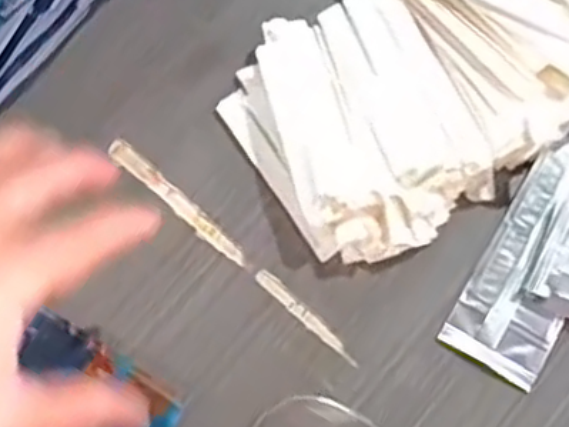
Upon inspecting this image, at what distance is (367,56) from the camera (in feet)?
1.37

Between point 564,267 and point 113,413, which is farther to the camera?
point 564,267

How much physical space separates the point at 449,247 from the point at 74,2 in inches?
8.36

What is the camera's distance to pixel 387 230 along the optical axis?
0.40 meters

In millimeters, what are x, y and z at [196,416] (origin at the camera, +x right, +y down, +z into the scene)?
(-39, 90, 391)

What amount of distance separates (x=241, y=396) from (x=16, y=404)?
12.0cm

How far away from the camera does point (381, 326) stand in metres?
0.40

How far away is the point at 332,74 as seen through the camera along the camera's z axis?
16.41 inches

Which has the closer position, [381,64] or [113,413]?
[113,413]

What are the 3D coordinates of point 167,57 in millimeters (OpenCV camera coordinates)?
(-58, -77, 437)

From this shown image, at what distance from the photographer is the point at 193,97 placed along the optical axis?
1.422ft

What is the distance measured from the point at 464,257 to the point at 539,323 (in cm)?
4.5

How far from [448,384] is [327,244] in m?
0.08

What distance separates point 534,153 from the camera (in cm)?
42.1

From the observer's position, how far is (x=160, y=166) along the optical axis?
42.8 cm

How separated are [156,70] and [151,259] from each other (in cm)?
9.5

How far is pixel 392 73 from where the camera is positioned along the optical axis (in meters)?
0.41

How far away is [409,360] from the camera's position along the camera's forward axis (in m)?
0.40

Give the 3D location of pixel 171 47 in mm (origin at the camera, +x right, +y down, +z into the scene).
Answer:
(-56, -82, 438)

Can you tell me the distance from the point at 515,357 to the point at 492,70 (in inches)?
5.22
